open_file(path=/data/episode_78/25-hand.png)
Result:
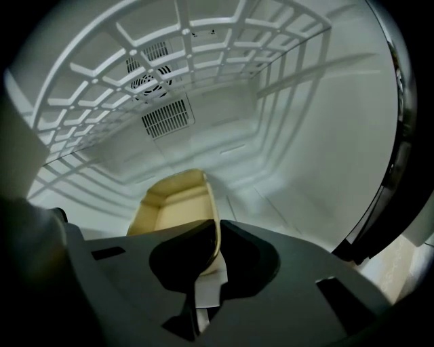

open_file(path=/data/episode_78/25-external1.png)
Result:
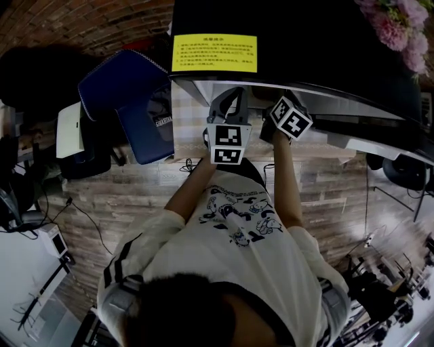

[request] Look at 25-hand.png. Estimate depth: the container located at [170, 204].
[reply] It's 7.2 inches away.
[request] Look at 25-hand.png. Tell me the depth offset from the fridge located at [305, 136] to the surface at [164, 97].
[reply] The surface at [164, 97] is 1.8 inches farther back.
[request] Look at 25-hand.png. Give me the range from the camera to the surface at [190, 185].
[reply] About 7.8 inches from the camera.
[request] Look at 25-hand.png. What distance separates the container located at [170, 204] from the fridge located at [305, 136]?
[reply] Close to 9.5 inches.
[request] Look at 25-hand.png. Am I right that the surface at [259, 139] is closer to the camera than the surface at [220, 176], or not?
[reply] Yes
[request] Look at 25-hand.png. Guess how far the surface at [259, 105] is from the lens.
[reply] The camera is 6.4 inches from the surface at [259, 105].
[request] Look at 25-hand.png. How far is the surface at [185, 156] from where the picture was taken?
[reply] Estimated at 8.2 inches.
